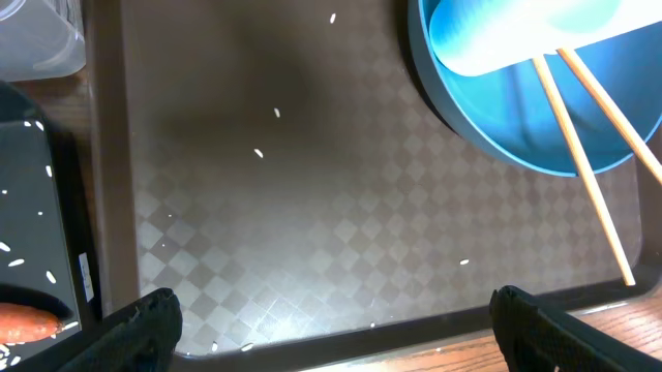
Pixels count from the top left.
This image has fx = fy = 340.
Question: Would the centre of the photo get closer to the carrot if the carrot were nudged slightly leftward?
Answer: No

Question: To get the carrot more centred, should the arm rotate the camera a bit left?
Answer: Yes

